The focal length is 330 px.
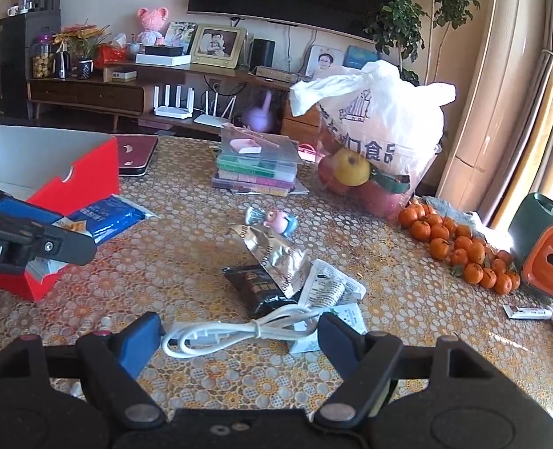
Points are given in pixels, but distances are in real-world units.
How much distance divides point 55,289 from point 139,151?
1.098 feet

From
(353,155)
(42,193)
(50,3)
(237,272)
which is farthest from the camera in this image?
(50,3)

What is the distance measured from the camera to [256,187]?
0.532 m

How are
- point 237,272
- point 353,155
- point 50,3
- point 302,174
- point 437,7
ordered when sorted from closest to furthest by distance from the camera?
point 237,272 < point 353,155 < point 302,174 < point 437,7 < point 50,3

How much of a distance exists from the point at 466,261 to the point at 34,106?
2825 millimetres

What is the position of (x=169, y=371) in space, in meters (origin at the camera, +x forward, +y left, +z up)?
(0.248, 0.087, -0.122)

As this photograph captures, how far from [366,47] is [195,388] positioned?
1.936 meters

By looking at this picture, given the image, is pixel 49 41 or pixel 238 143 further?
pixel 49 41

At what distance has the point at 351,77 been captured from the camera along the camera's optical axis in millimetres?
459

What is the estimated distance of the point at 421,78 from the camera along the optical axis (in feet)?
5.216

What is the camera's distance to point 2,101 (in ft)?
6.767

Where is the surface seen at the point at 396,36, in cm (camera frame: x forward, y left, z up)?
(137.7, -60.5, 92.5)

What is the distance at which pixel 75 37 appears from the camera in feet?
5.706

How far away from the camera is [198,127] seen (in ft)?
5.816

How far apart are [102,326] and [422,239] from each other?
473mm

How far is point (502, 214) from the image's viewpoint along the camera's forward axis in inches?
53.20

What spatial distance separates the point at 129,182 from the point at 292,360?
0.378 metres

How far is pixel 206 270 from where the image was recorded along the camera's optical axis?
0.362 m

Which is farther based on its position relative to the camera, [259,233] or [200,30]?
[200,30]

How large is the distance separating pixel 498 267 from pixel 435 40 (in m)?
1.500

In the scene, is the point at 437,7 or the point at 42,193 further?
the point at 437,7

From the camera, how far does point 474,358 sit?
7.6cm

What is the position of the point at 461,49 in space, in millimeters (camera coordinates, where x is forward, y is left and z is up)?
(1395, -998, 935)
